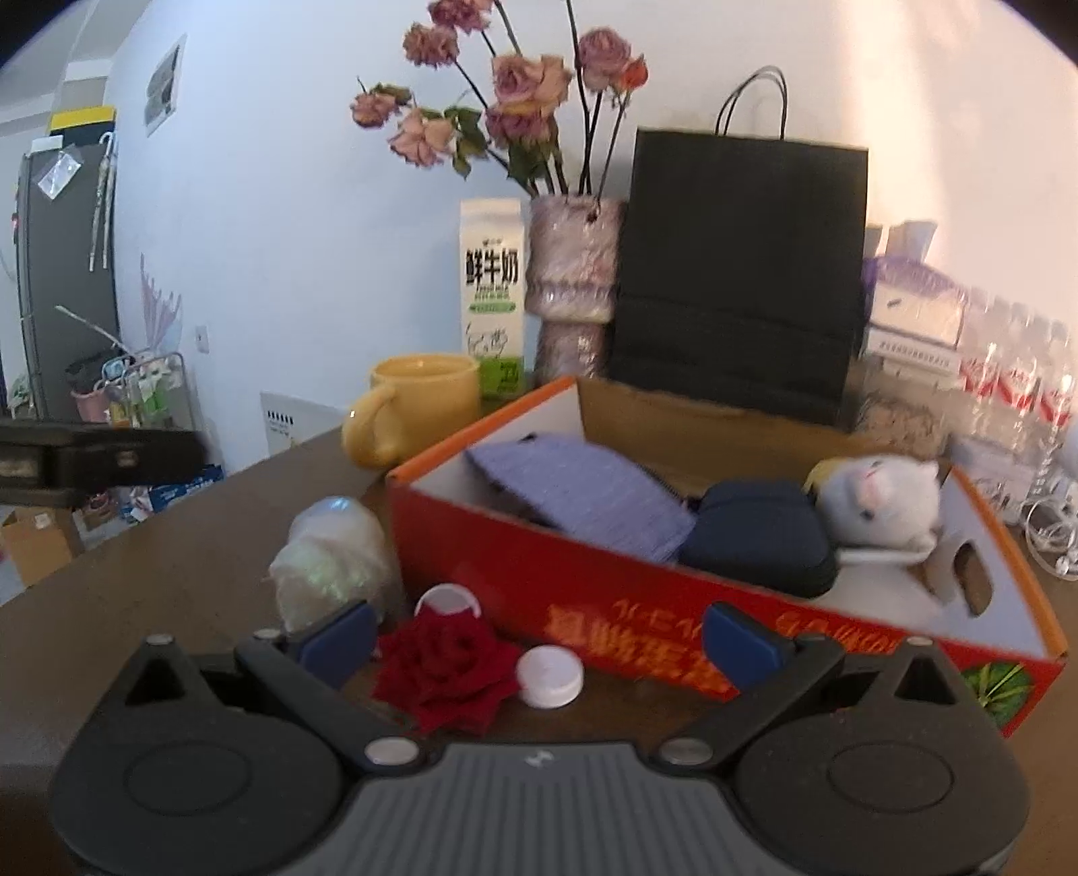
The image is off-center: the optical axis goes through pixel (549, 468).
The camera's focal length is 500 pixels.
camera frame is x right, y down, z forward. where is the navy pouch, in metres?
Answer: (0.100, 0.021, 0.214)
camera frame is x right, y down, z forward. where is the white plush toy, in metres?
Answer: (0.172, 0.008, 0.215)
